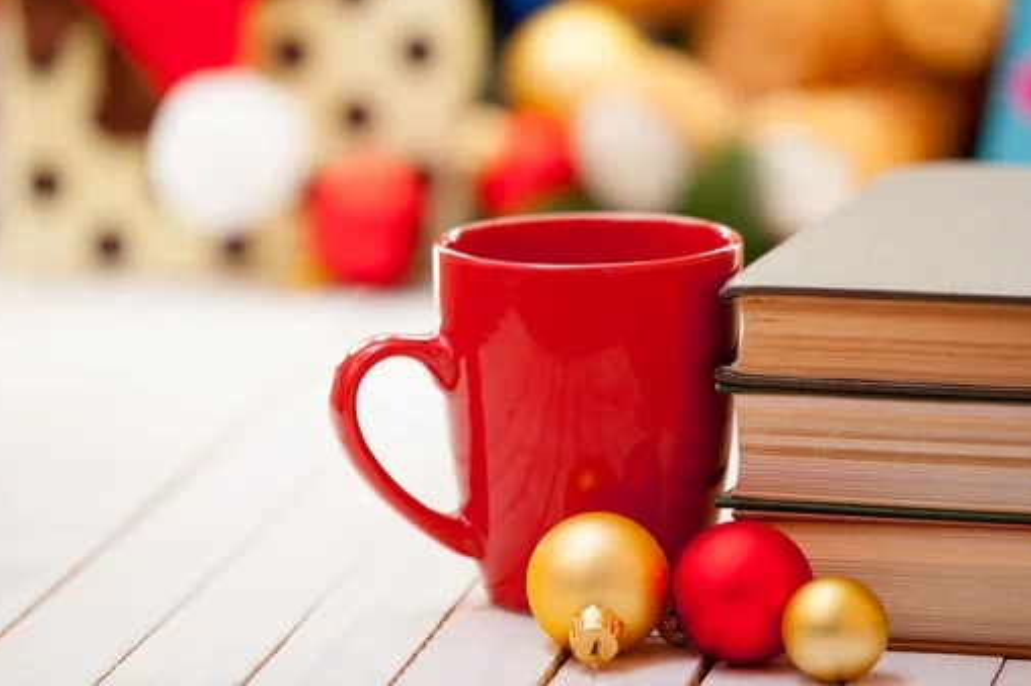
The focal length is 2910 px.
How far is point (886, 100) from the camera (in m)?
1.314
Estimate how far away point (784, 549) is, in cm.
74.7
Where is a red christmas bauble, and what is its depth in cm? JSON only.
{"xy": [738, 589], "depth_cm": 74.3}
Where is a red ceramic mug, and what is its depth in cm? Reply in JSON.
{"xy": [568, 381], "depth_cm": 77.3}
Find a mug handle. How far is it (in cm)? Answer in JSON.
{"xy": [361, 448], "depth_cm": 79.2}
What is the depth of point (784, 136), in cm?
125.4
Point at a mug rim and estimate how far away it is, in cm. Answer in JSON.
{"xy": [588, 268], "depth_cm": 76.8}
